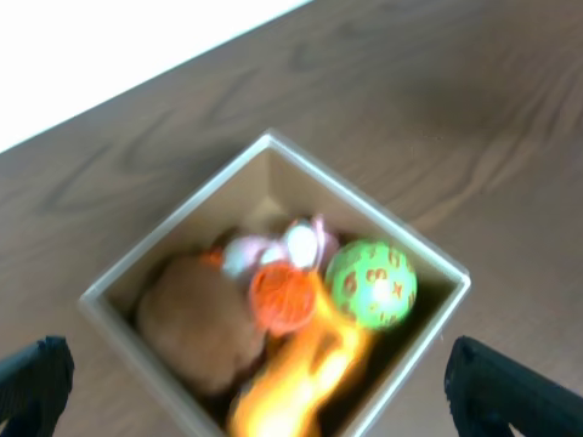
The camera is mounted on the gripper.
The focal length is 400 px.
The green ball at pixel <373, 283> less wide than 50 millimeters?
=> No
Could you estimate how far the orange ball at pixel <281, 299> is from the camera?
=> 290 millimeters
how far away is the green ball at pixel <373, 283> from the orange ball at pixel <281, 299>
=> 67 millimeters
